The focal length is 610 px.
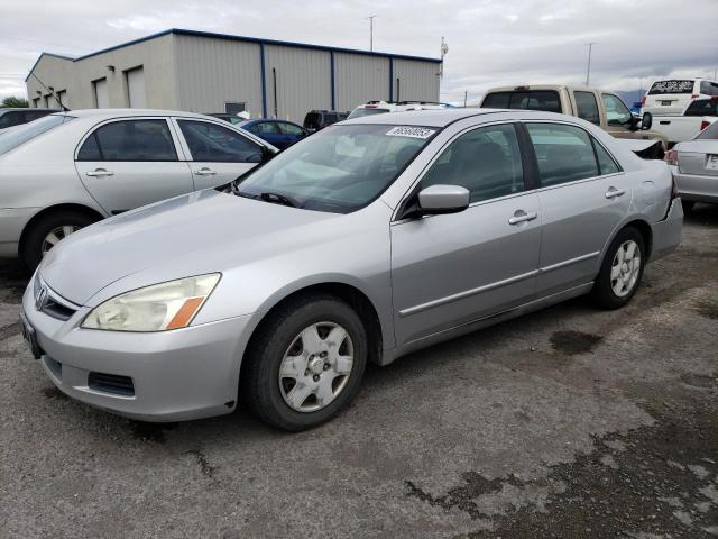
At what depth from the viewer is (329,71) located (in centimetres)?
3109

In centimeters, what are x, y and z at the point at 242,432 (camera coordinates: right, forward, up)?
(-56, 295, -79)

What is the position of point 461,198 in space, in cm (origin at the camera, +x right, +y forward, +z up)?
(52, 312, 36)

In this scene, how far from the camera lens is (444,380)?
3533 mm

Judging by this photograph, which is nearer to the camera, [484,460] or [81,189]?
[484,460]

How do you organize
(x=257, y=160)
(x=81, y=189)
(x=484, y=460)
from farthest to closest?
1. (x=257, y=160)
2. (x=81, y=189)
3. (x=484, y=460)

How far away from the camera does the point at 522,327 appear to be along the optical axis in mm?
4383

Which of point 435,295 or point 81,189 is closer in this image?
point 435,295

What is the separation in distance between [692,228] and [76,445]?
7605 mm

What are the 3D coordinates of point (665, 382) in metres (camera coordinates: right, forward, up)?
(1.76, 3.52, -0.65)

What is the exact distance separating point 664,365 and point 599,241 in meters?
0.95

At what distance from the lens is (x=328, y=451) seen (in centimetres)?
280

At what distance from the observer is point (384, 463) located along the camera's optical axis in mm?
2707

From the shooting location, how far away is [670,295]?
16.6 ft

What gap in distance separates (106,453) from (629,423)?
8.22 feet

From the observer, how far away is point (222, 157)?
5.95 metres

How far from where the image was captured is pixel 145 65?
2822 centimetres

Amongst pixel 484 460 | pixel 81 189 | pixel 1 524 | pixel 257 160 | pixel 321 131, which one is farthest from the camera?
pixel 257 160

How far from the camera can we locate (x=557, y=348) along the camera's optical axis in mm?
4000

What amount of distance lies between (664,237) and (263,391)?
363 cm

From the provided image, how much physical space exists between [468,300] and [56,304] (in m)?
2.14

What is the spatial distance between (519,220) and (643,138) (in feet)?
25.2

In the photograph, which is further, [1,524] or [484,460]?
[484,460]
